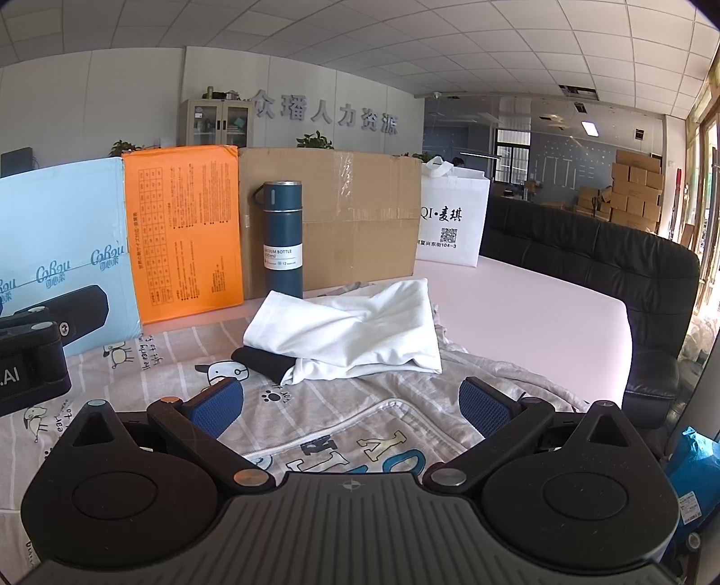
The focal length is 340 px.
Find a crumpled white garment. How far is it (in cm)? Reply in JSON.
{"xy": [356, 333], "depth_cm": 44.0}
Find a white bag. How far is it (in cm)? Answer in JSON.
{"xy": [452, 216], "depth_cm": 85.0}
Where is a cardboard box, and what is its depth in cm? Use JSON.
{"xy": [333, 216], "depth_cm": 65.3}
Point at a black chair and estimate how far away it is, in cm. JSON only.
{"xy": [630, 288], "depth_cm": 120.9}
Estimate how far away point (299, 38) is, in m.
3.079
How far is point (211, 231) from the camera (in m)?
0.529
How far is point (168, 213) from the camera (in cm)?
47.6
